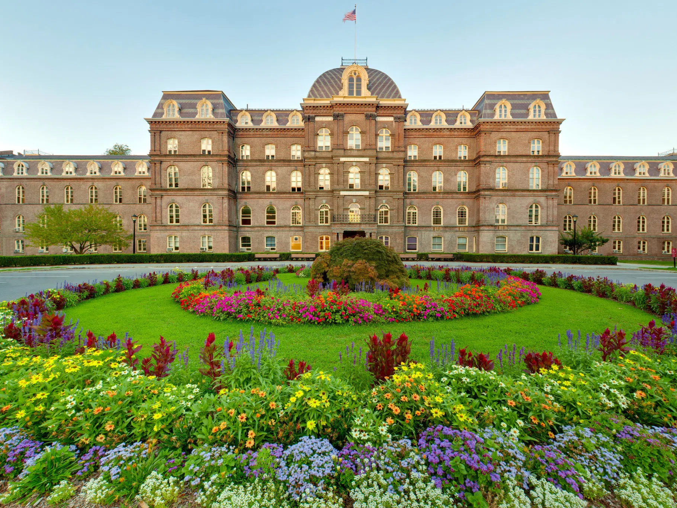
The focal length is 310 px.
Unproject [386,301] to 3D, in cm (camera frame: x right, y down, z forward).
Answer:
(135, 131, 856)

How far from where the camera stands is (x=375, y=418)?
3031 millimetres

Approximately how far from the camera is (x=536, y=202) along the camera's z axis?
3295 centimetres

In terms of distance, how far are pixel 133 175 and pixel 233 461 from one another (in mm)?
47271

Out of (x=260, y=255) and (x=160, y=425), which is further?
(x=260, y=255)

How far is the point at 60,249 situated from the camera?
1606 inches

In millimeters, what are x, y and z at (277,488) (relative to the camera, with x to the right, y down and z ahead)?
(-467, 1828, 2462)

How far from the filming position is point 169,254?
30.6 meters

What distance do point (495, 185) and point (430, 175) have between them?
23.0 feet

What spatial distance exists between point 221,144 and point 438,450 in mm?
36677

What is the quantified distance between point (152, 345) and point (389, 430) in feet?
17.5

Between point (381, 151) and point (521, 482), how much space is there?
33.7 metres

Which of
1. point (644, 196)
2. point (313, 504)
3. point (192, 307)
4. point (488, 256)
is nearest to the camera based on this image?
point (313, 504)

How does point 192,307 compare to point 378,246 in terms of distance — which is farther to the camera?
point 378,246

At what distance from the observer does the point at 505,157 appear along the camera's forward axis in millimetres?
32705

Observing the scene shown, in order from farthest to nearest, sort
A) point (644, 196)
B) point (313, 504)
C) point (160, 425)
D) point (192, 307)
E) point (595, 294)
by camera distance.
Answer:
1. point (644, 196)
2. point (595, 294)
3. point (192, 307)
4. point (160, 425)
5. point (313, 504)

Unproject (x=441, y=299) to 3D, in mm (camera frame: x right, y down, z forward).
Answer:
(2932, 1264, 8687)

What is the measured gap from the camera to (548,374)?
152 inches

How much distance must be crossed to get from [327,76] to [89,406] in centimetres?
3804

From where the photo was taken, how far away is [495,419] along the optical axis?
294 cm

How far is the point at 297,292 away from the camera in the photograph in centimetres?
1014

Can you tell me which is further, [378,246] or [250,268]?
[250,268]

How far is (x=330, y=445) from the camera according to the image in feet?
8.91
